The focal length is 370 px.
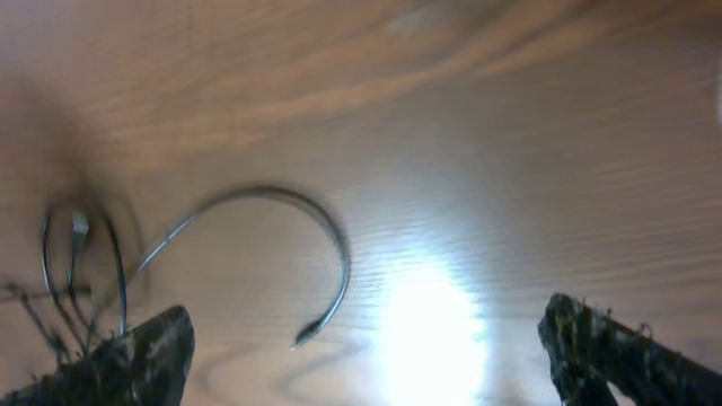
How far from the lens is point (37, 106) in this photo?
1.144 ft

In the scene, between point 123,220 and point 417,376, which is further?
point 123,220

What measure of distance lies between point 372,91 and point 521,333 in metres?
0.191

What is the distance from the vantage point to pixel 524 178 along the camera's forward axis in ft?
0.733

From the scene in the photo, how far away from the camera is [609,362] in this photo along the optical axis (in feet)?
0.232

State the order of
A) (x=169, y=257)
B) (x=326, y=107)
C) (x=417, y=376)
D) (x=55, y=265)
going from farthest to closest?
(x=55, y=265) → (x=169, y=257) → (x=417, y=376) → (x=326, y=107)

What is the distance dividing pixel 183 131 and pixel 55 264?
0.824ft

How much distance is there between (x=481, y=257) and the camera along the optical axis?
24.4cm

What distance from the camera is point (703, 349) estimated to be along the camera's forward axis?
21.4cm

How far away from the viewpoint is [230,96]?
0.277 metres

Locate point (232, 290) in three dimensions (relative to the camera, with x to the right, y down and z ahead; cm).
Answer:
(-11.1, 7.9, 32.4)

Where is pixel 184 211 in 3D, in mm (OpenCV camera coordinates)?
(-152, 9, 320)

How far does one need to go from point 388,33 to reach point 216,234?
212 millimetres

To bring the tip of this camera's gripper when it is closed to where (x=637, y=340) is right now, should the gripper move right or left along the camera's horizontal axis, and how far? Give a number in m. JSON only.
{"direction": "right", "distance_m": 0.052}

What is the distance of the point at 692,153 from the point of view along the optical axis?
0.193 metres

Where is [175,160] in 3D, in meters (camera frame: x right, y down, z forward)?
(-0.155, -0.035, 0.309)

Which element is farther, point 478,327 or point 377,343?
point 377,343

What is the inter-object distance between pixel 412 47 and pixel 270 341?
0.265 metres

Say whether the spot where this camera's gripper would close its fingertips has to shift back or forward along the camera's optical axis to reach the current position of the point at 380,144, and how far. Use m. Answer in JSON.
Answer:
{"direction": "forward", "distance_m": 0.153}

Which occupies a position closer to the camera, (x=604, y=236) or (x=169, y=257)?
(x=604, y=236)

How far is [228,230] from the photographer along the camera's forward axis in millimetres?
309

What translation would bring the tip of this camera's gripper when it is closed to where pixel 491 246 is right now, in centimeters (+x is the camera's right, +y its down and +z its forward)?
(8.8, -0.5, 14.5)

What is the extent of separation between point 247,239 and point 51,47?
25.0cm

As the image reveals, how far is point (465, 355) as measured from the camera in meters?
0.265

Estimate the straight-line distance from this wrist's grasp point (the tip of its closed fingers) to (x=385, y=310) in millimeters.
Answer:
191

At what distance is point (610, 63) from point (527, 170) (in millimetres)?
70

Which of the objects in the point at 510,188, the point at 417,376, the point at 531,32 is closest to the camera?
the point at 531,32
